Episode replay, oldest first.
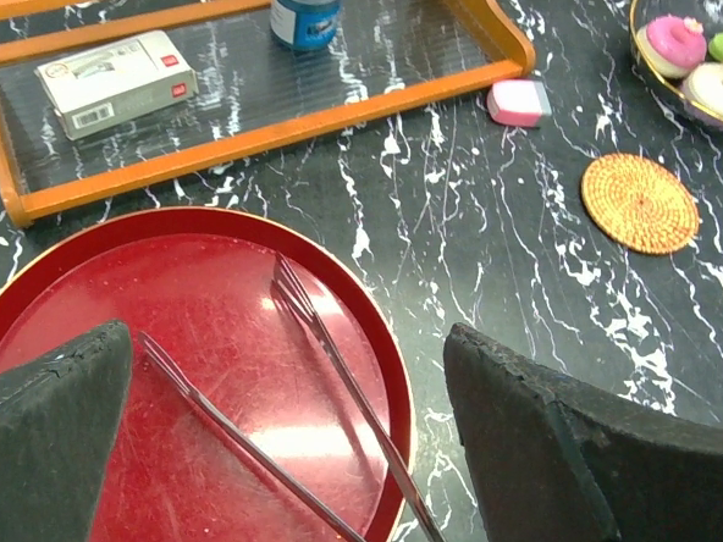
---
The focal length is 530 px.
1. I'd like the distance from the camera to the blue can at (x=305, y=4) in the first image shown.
Depth: 45.9 centimeters.
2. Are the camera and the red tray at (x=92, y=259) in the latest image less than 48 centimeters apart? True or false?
true
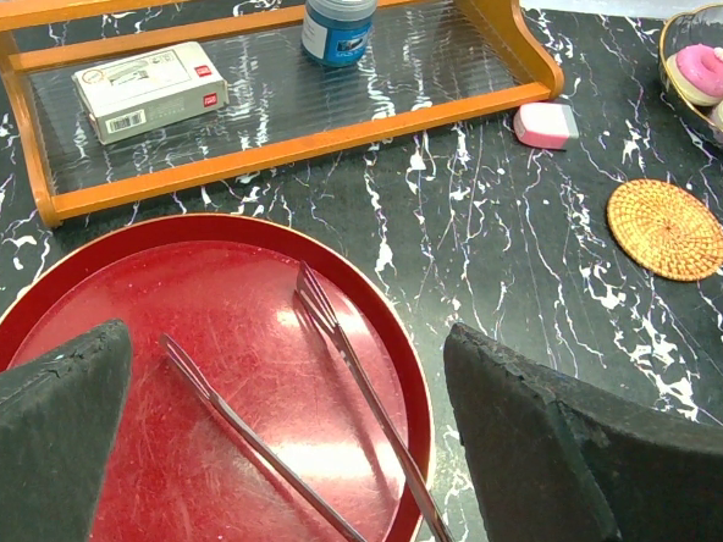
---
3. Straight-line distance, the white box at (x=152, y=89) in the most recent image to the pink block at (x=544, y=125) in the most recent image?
They're about 35.8 centimeters apart.
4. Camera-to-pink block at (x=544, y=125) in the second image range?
52.1 centimeters from the camera.
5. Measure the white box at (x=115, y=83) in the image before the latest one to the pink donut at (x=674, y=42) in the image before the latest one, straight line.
Roughly 55.0 centimeters.
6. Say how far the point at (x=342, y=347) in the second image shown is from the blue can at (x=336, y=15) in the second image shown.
Roughly 29.3 centimeters.
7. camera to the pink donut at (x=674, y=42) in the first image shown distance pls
It's roughly 57.9 centimeters from the lens.
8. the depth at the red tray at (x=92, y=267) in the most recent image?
The depth is 37.2 centimeters.
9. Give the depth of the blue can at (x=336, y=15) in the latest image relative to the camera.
It's about 46.7 centimeters away.
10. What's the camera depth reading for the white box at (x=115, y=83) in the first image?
Its depth is about 39.6 centimeters.
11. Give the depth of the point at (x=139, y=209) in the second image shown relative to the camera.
Estimated at 41.5 centimeters.
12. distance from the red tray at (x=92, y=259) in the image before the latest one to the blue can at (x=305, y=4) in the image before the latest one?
Looks like 28.5 centimeters.
